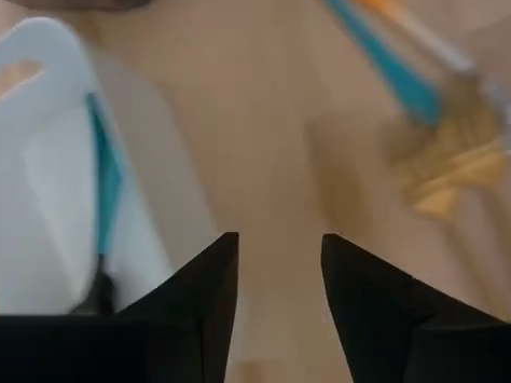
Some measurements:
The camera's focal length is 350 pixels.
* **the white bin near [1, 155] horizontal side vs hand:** Left.
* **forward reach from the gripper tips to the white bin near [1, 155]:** 0.134 meters.
